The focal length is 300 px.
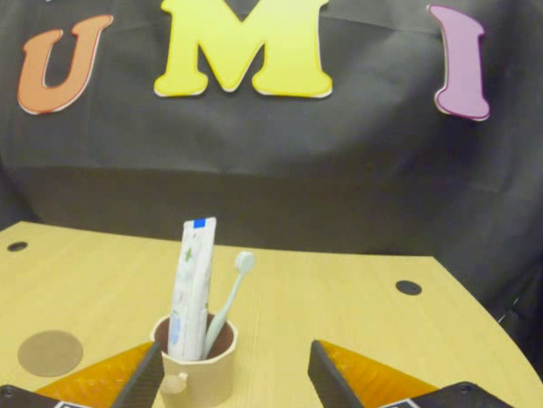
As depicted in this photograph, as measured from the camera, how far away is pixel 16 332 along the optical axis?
241mm

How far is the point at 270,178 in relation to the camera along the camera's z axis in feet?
1.771

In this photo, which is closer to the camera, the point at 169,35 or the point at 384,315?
the point at 384,315

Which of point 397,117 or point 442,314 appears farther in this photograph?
point 397,117

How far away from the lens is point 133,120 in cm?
51.5

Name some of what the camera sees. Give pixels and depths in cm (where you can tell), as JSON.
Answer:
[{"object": "beige cup", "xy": [199, 370], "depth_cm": 18.5}, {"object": "round brown coaster", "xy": [49, 351], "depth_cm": 23.3}, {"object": "white toothpaste tube", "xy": [192, 291], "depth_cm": 22.6}, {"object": "desk", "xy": [302, 294], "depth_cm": 44.6}, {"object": "pale toothbrush", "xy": [232, 291]}]

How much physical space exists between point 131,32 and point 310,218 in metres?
0.612

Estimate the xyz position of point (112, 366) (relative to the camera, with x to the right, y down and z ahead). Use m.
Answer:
(-0.070, 0.083, 0.095)

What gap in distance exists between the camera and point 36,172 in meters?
0.524

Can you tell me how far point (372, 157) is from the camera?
52.1 centimetres

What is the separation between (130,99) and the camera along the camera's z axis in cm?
50.7

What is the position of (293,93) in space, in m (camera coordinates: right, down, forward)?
(0.045, -0.233, 0.498)

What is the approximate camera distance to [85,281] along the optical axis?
1.309ft

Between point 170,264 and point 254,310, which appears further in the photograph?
point 170,264

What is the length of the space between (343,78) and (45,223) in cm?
79.9

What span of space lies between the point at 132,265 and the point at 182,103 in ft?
1.202

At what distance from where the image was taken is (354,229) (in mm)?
577

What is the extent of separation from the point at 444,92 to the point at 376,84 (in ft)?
0.486
